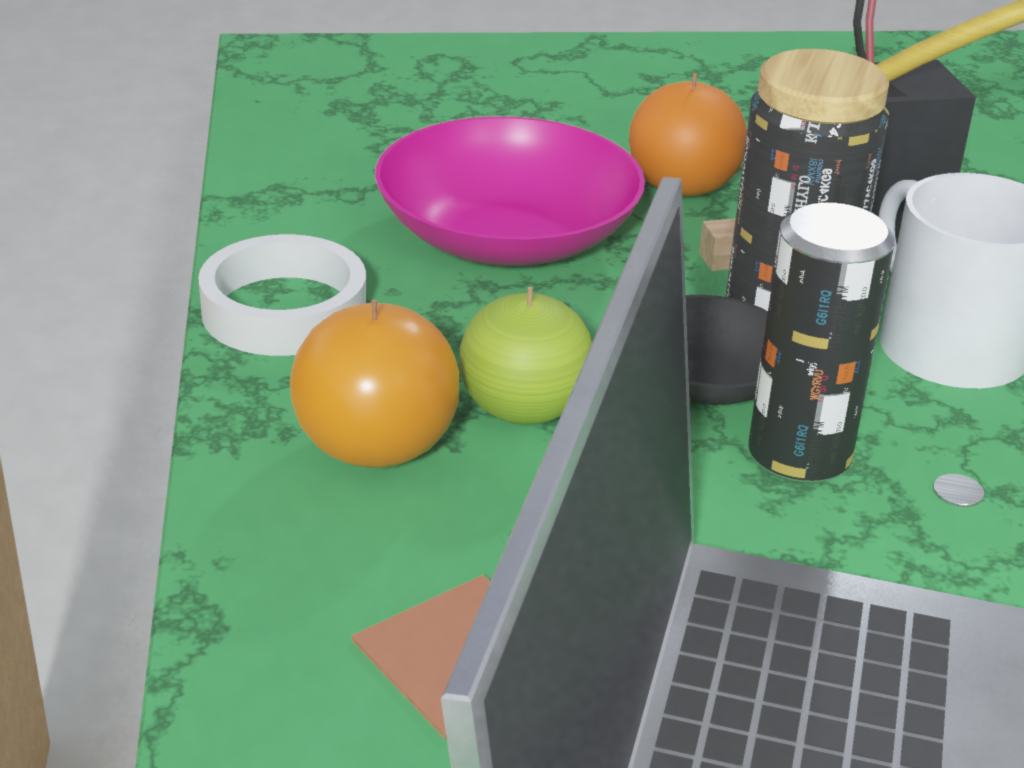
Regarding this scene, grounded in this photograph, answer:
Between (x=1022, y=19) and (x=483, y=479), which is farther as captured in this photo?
(x=1022, y=19)

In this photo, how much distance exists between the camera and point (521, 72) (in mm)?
1220

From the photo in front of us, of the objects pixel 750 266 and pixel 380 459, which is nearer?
pixel 380 459

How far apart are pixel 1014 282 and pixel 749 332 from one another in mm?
143

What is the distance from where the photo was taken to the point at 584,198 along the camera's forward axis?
1.03 meters

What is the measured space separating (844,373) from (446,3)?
2.82 m

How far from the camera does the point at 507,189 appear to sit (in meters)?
1.05

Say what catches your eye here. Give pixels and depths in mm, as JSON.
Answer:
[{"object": "mug", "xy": [956, 280], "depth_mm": 854}, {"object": "cube", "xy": [717, 243], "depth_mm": 972}]

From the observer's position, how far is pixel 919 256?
2.836 feet

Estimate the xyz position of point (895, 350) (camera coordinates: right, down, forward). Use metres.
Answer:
(0.214, -0.019, 0.902)

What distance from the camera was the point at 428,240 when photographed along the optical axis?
94.9 centimetres

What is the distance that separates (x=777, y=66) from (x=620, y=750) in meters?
0.41

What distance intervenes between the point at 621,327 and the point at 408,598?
0.731ft

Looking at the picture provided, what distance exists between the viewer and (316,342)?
775mm

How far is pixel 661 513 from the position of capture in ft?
2.15

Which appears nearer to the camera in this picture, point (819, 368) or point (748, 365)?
point (819, 368)

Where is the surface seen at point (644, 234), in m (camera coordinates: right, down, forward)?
(0.050, -0.057, 0.612)

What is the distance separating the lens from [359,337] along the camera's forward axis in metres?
0.77
